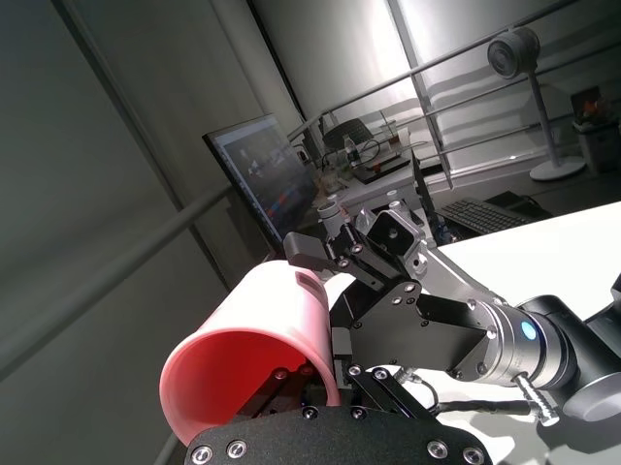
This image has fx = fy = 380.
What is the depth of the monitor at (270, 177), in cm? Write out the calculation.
Real span ≈ 35.9 cm
Edges: (237, 125), (299, 224)
Apparent span = √((299 − 237)² + (224 − 125)²) = 117 px
Depth = focal length × real span / apparent span = 380 × 35.9 / 117 = 116.6 cm
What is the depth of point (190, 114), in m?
1.699
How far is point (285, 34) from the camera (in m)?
3.004
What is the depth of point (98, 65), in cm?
125.3
